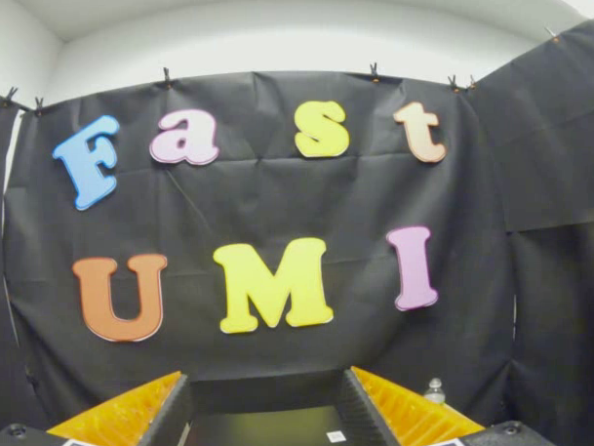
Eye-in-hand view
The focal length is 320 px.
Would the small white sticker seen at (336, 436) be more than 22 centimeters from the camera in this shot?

Yes

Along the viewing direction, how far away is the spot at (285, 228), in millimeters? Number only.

999

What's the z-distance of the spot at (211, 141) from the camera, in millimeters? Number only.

1040

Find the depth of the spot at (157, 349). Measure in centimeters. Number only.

80.3

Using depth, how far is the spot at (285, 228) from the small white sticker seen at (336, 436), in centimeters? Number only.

69.5

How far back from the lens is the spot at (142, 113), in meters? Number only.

1.040

